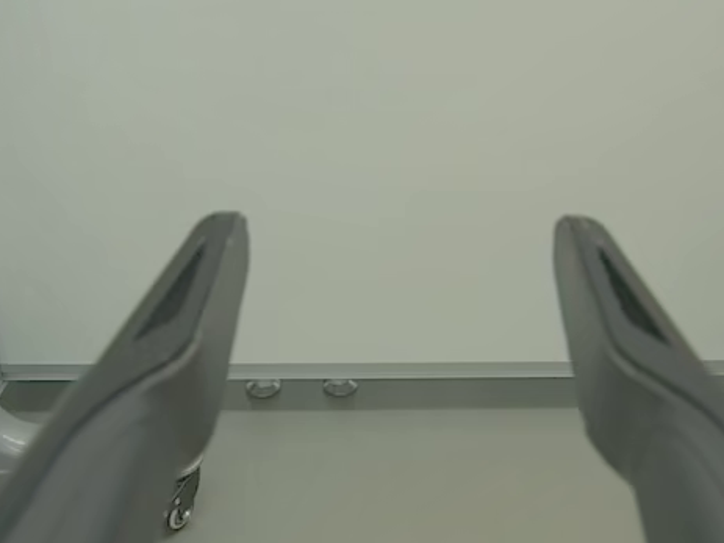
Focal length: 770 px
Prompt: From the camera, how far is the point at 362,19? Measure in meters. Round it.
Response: 0.61m

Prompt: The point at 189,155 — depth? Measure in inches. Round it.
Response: 26in

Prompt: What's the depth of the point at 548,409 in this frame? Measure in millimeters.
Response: 843mm

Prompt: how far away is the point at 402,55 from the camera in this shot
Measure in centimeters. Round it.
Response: 63cm

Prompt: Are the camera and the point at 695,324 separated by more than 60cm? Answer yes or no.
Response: yes

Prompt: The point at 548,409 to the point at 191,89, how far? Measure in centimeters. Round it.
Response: 50cm

